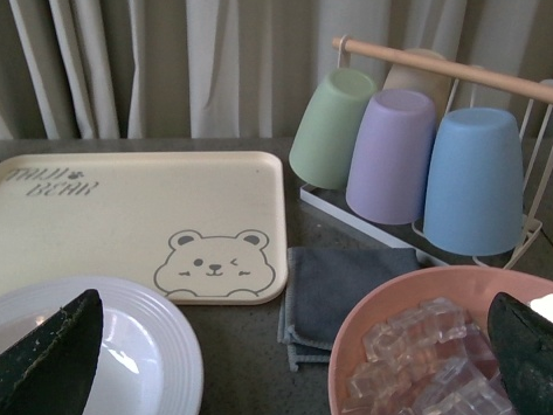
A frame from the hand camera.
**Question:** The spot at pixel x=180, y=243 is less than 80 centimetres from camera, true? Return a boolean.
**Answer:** True

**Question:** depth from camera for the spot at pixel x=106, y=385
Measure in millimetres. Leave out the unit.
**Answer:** 340

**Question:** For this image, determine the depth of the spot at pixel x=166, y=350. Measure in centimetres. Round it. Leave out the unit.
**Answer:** 34

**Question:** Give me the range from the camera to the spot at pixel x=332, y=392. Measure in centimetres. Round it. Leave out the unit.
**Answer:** 24

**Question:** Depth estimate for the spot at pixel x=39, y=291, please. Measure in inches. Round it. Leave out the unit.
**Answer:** 15

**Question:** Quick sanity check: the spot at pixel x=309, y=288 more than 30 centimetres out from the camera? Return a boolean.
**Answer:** True

